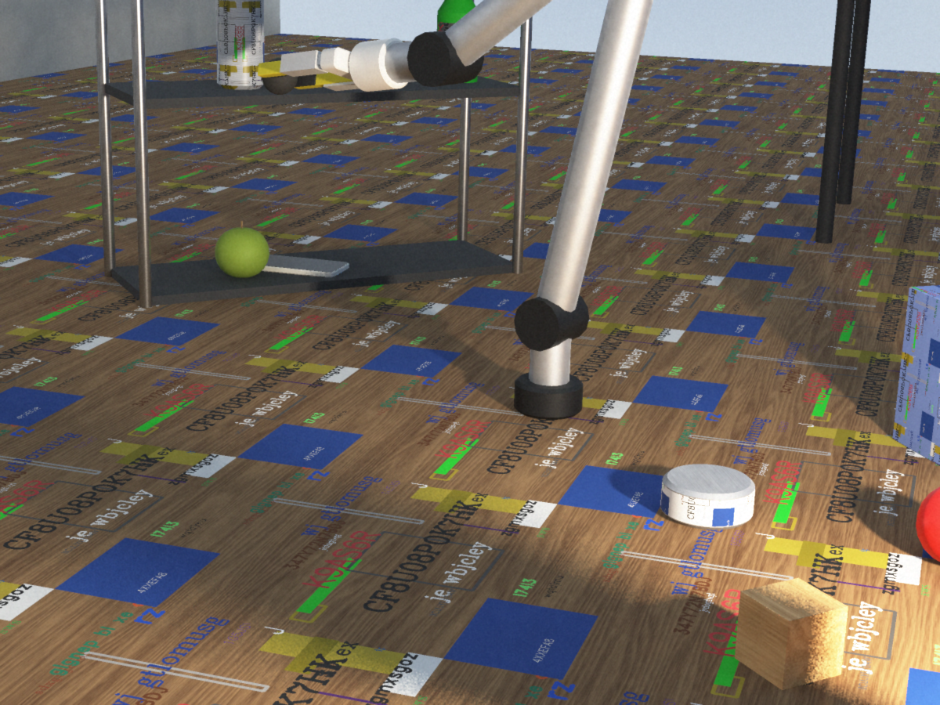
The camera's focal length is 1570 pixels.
**What's the z-distance of the can at (707, 497) from the camera? Tell me briefly.**
Estimated at 4.6 feet.

**Is the spot at (284, 558) nearer to the camera than the spot at (641, 181), or the other way round? Tell me briefly.**
The spot at (284, 558).

**Which has the larger distance to the camera, the cube at (790, 633) or the spot at (583, 341)? Tell me briefly.**
It's the spot at (583, 341).

**Give the depth of the spot at (754, 164) relative to the camera. Tell me briefly.**
It's roughly 11.2 feet from the lens.

